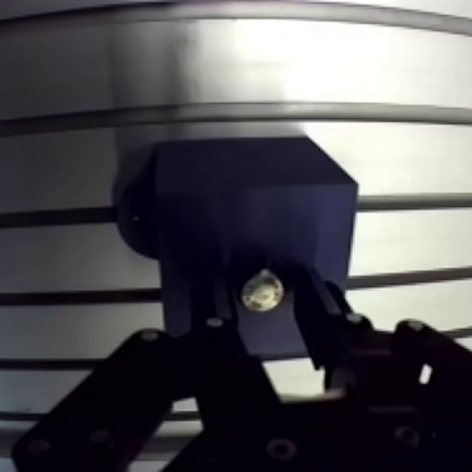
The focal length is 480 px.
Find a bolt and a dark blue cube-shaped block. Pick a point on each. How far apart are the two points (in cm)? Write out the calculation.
Bolt: pixel (262, 290), depth ≈ 17.6 cm
Dark blue cube-shaped block: pixel (256, 196), depth ≈ 16.9 cm
Gap in the image plane ≈ 3.4 cm
Depth gap = 17.6 − 16.9 = 0.7 cm
Total distance = √(gap in the image plane² + depth gap²) = √(3.4² + 0.7²) = 3.5 cm
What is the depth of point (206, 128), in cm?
22.7
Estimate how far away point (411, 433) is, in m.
0.080
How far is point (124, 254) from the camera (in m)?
0.256
